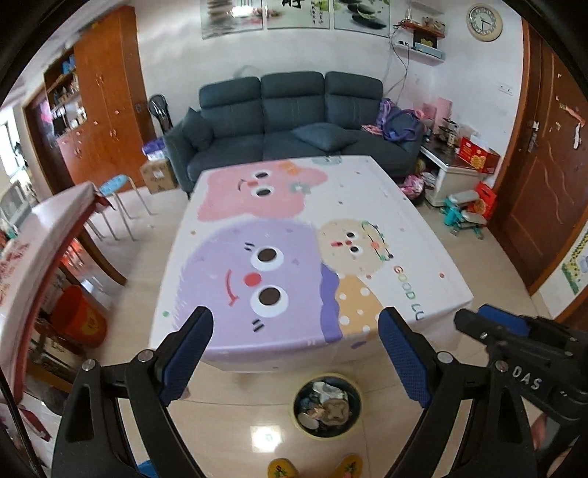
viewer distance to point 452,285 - 15.4 inches.
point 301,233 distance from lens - 20.2 inches.
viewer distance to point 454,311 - 14.4 inches.
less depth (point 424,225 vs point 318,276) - Point 318,276.
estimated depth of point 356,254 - 18.2 inches.
